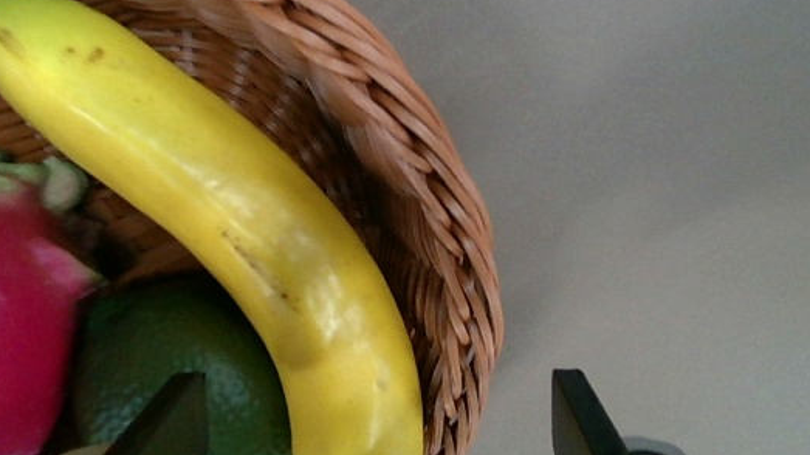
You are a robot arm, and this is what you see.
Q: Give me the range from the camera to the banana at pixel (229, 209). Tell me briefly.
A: 149 mm, roughly.
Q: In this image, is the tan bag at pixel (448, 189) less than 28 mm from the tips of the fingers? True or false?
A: There isn't a tan bag in this view.
